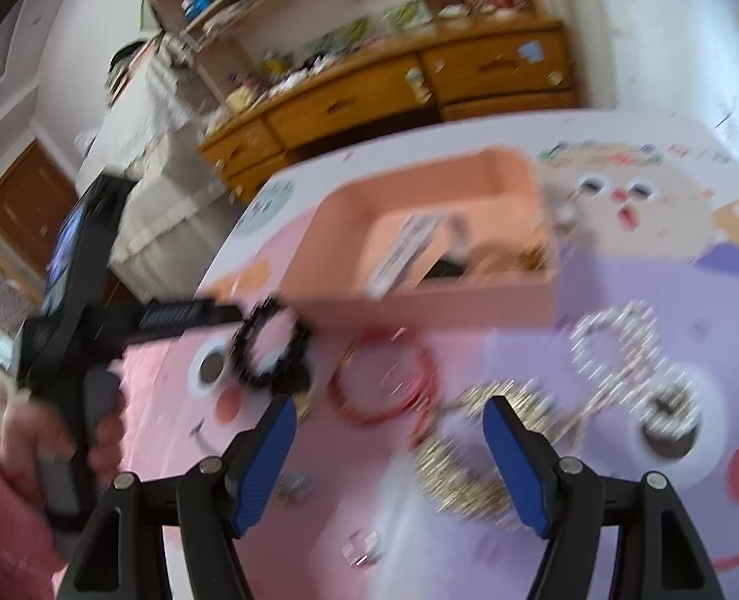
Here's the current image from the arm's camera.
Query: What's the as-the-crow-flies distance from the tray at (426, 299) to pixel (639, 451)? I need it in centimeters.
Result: 14.2cm
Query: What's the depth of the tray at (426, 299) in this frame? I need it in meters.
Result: 0.171m
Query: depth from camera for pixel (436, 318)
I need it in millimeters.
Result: 185mm
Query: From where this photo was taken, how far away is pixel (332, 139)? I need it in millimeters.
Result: 883mm
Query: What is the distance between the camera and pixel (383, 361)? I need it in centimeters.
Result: 20.5cm
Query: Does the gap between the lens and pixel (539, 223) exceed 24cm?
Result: no
